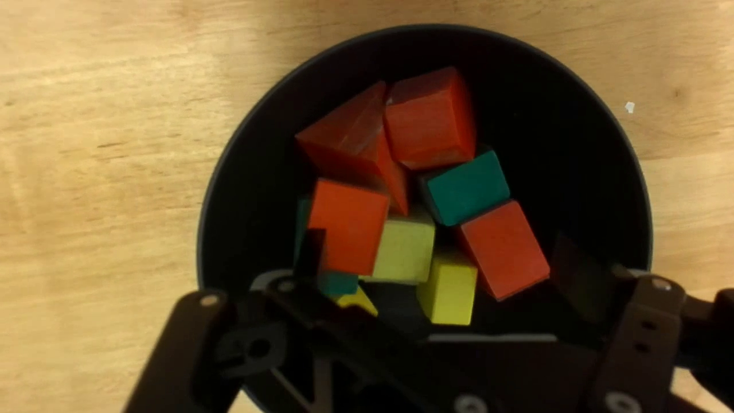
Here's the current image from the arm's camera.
[request] If you're looking at the orange-red cube at pixel column 351, row 225 in the image and want to look at the teal block at pixel column 470, row 187 next, which way do you shift your gaze, left or right?
[reply] right
[request] If a flashlight at the red cube at pixel column 505, row 249 were aimed straight at the orange-red cube at pixel column 351, row 225, which way across the photo would its beam point, right or left?
[reply] left
[request] Would turning the camera to the left make the red cube at pixel column 505, row 249 drift toward the edge of the frame?
[reply] yes
